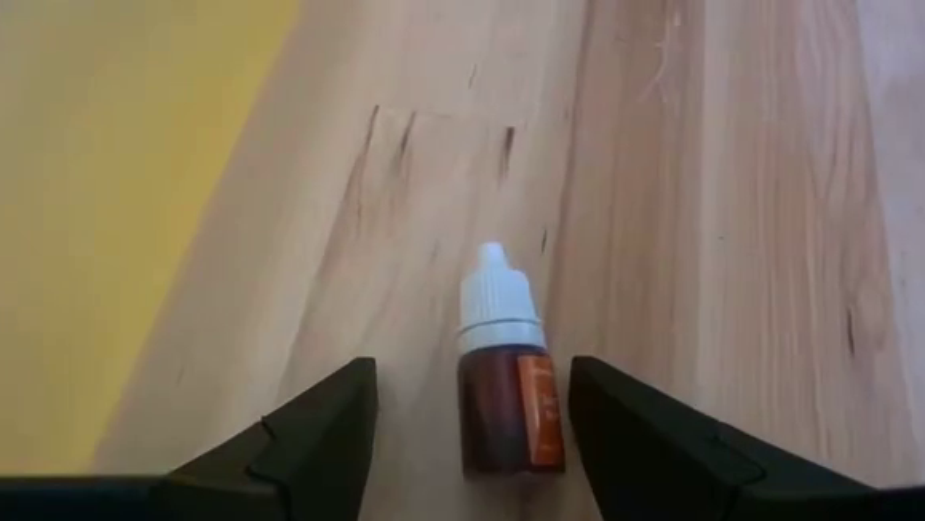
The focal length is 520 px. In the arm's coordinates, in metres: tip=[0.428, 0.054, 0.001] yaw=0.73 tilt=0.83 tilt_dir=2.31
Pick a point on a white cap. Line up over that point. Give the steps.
White cap: at (499, 312)
Spot straight below the gripper: (477, 383)
Offset right in the picture: about 0.005 m
Offset up in the picture: about 0.014 m
Picture right, in the arm's axes = (cos(yaw), sin(yaw)) = (cos(0.73), sin(0.73)) = (0.745, 0.667)
Picture up, in the arm's axes = (-sin(yaw), cos(yaw)) = (-0.667, 0.745)
Move = offset right * picture right + offset up * picture up = 0.005 * (0.745, 0.667) + 0.014 * (-0.667, 0.745) = (-0.006, 0.014) m
New position = tip + move = (0.428, 0.054) + (-0.006, 0.014) = (0.422, 0.068) m
Length of the move = sqrt((-0.006)^2 + 0.014^2) = 0.015 m
Lined up before moving (within 0.02 m)? 0.015 < 0.02, so yes
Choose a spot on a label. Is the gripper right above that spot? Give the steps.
Label: at (539, 389)
Spot straight below the gripper: (477, 383)
Offset right in the picture: about 0.011 m
Offset up in the picture: about -0.004 m
Picture right, in the arm's axes = (cos(yaw), sin(yaw)) = (cos(0.73), sin(0.73)) = (0.745, 0.667)
Picture up, in the arm's axes = (-sin(yaw), cos(yaw)) = (-0.667, 0.745)
Move = offset right * picture right + offset up * picture up = 0.011 * (0.745, 0.667) + (-0.004) * (-0.667, 0.745) = (0.011, 0.004) m
New position = tip + move = (0.428, 0.054) + (0.011, 0.004) = (0.439, 0.058) m
Length of the move = sqrt(0.011^2 + 0.004^2) = 0.012 m
Lined up (within 0.02 m)? 0.012 < 0.02, so yes
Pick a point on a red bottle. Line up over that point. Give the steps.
Red bottle: at (510, 416)
Spot straight below the gripper: (477, 383)
Offset right in the picture: about 0.005 m
Offset up in the picture: about -0.009 m
Picture right, in the arm's axes = (cos(yaw), sin(yaw)) = (cos(0.73), sin(0.73)) = (0.745, 0.667)
Picture up, in the arm's axes = (-sin(yaw), cos(yaw)) = (-0.667, 0.745)
Move = offset right * picture right + offset up * picture up = 0.005 * (0.745, 0.667) + (-0.009) * (-0.667, 0.745) = (0.010, -0.003) m
New position = tip + move = (0.428, 0.054) + (0.010, -0.003) = (0.438, 0.051) m
Length of the move = sqrt(0.010^2 + (-0.003)^2) = 0.010 m
Lined up before moving (within 0.02 m)? 0.010 < 0.02, so yes
